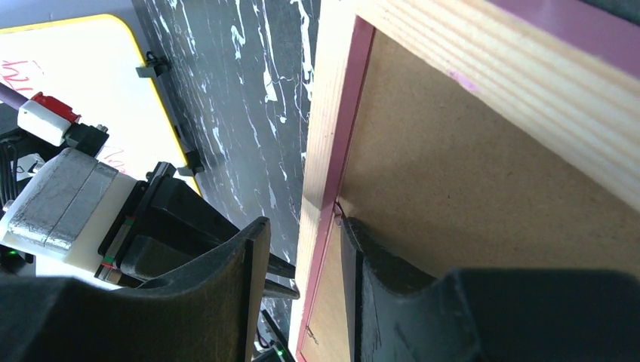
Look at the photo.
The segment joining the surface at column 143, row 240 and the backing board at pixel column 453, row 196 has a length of 6.6 inches.
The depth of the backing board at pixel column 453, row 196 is 3.7 inches.
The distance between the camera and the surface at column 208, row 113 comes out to 13.8 inches.
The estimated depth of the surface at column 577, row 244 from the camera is 2.7 inches.
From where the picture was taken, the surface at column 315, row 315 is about 10.8 inches away.
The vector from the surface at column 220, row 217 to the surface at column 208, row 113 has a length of 6.7 inches.
